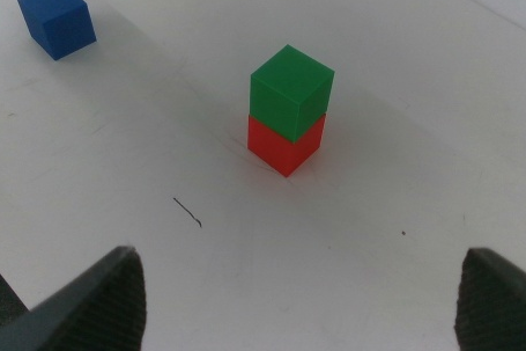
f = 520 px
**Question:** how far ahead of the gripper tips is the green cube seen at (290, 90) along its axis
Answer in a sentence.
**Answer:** The axial distance from the jaws to the green cube seen at (290, 90) is 29.7 cm.

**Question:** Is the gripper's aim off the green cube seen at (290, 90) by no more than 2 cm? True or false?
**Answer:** False

